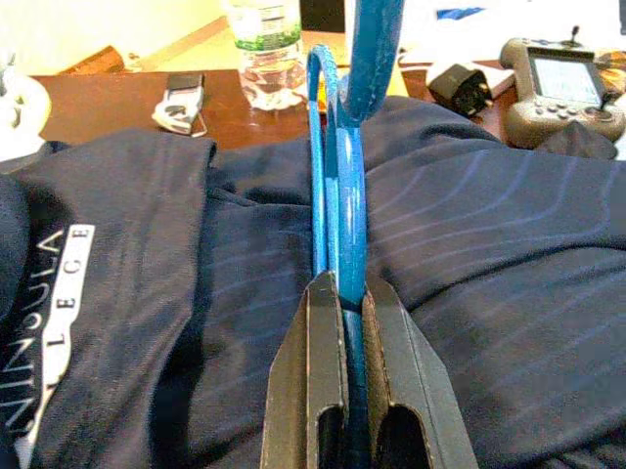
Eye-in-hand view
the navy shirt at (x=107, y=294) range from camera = 16 centimeters
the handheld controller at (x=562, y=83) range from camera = 38 centimeters
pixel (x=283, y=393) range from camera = 7 centimeters
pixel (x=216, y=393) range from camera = 14 centimeters
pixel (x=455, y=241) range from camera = 17 centimeters
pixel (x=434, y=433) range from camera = 6 centimeters
